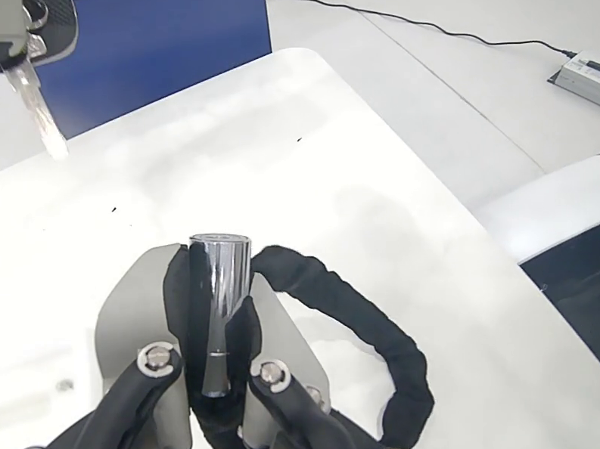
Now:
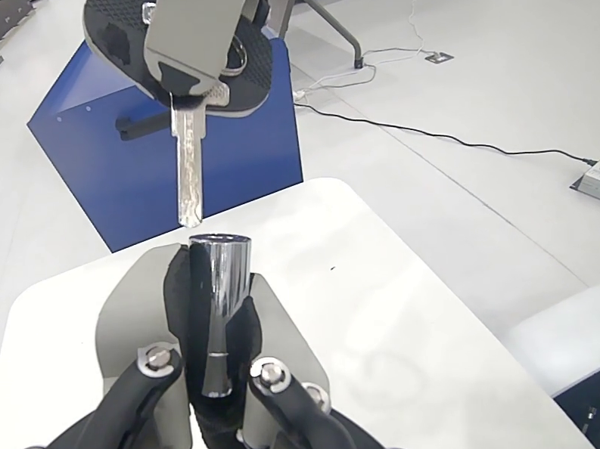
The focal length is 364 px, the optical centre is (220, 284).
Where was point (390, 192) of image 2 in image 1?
[367, 86]
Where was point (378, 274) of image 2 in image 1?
[348, 141]
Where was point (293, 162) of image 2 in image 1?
[263, 30]
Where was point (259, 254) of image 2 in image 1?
[226, 128]
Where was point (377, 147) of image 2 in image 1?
[357, 36]
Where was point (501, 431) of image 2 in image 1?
[457, 276]
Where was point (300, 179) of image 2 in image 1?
[268, 50]
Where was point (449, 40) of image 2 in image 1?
out of view
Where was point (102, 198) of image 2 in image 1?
[54, 76]
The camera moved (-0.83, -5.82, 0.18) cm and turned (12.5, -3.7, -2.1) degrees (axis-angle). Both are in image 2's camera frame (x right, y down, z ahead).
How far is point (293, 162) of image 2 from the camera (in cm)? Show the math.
In image 1: (263, 30)
Lens distortion: too large to triangulate
Depth ≈ 63.8 cm
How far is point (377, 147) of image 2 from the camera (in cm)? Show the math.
In image 1: (357, 36)
Lens distortion: too large to triangulate
Depth ≈ 169.1 cm
